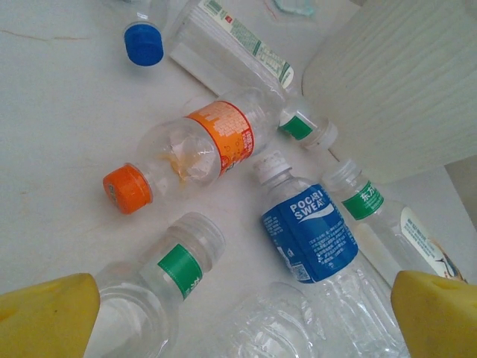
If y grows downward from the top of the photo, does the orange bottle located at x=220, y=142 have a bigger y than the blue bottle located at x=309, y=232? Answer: no
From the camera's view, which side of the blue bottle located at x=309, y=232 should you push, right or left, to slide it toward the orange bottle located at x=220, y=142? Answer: right
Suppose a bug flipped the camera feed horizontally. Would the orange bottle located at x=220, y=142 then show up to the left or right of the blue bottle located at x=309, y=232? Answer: right
